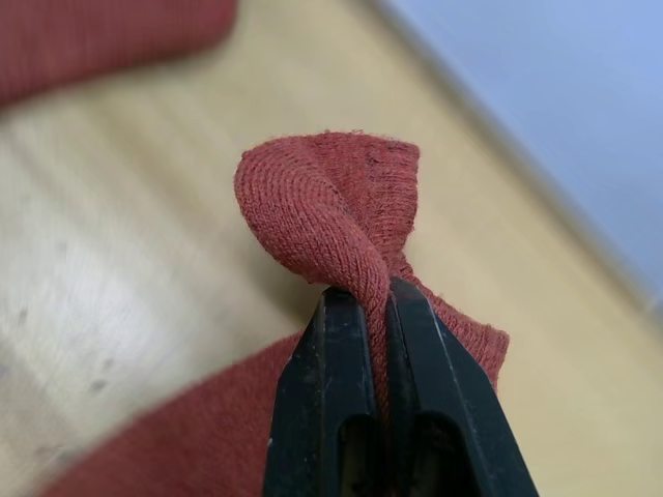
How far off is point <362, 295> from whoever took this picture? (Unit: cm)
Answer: 8.0 centimeters
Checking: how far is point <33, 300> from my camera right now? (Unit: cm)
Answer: 11.6 centimeters
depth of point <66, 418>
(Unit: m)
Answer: 0.109 meters
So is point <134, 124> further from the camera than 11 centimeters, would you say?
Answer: yes
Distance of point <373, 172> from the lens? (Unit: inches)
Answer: 4.4 inches
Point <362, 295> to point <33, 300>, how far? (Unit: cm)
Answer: 10.0 centimeters
